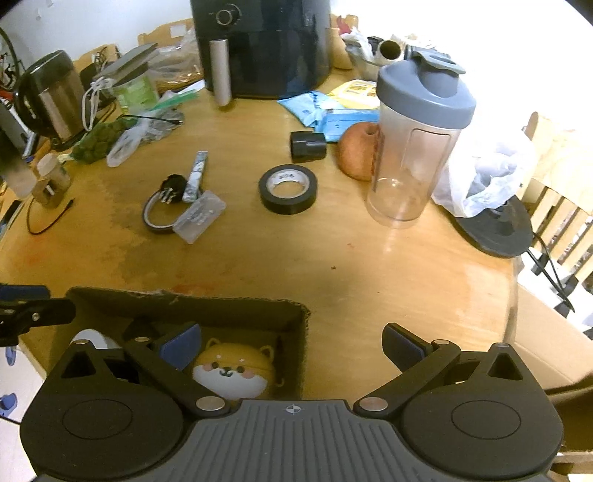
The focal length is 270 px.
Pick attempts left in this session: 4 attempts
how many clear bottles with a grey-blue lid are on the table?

There is one.

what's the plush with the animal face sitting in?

It's in the open cardboard box.

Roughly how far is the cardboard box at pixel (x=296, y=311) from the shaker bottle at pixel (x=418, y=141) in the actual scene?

approximately 0.172 metres

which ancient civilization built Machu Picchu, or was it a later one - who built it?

The Inca, in the 15th century

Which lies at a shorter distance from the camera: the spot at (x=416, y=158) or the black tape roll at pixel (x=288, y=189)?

the spot at (x=416, y=158)

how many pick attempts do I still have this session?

4 attempts

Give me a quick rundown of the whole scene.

A cluttered wooden table is seen from above the gripper, with a black appliance at the back and an electric kettle at the left. Tape, a lidded clear bottle, plastic bags and other small items are spread across it. An open cardboard box near the gripper holds a plush animal face.

